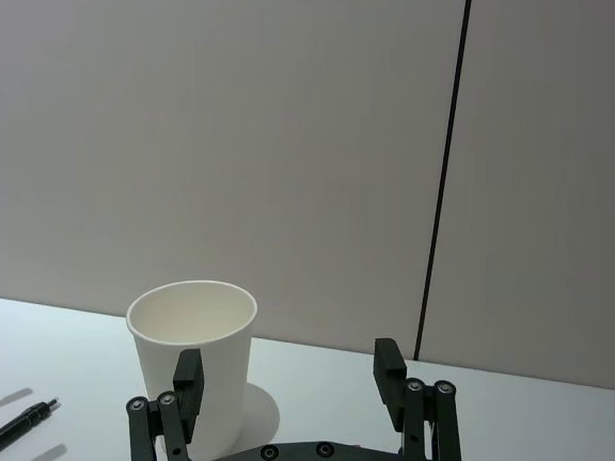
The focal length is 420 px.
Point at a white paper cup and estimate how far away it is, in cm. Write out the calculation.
Position in the image: (208, 316)
Endpoints: (182, 282), (231, 447)
Size in the image = sqrt((231 - 182)^2 + (447 - 282)^2) = 172 px
Actual size: about 13.1 cm
Depth = focal length * actual size / size in the image = 420 * 13.1 / 172 = 32.0 cm
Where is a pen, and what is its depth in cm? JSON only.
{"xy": [40, 412], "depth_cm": 34.9}
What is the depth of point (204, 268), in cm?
45.2
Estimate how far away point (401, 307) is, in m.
0.411
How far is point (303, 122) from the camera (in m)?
0.375
